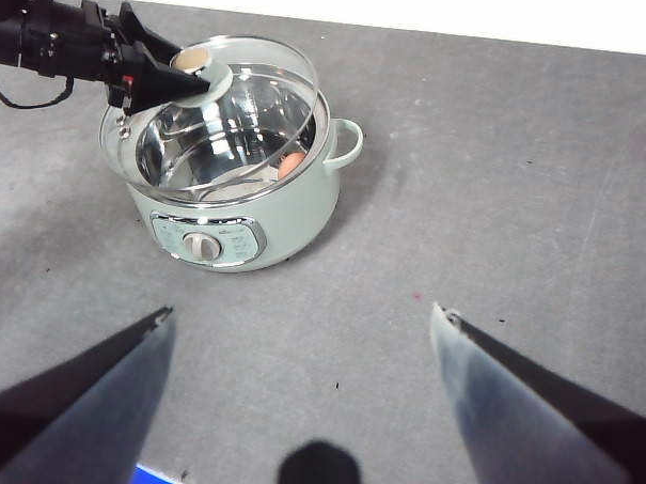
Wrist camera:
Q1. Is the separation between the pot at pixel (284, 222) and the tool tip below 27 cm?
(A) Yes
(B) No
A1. (B)

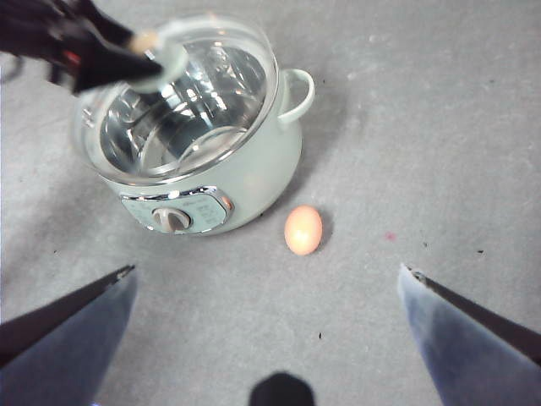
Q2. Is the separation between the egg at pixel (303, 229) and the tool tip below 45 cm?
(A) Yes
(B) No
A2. (A)

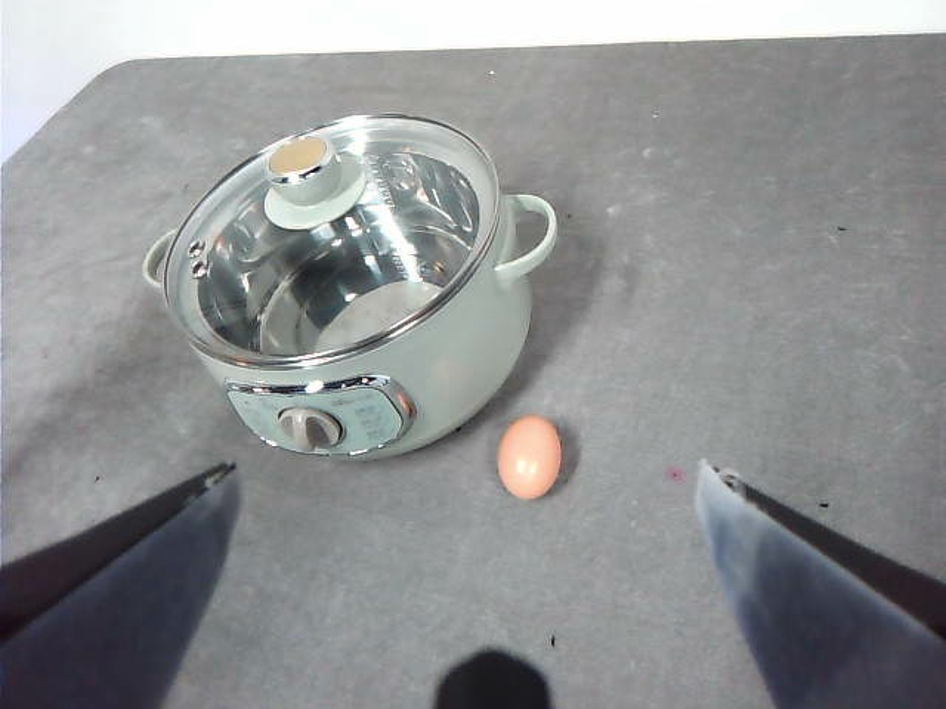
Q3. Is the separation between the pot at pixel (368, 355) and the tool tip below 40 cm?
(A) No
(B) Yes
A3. (B)

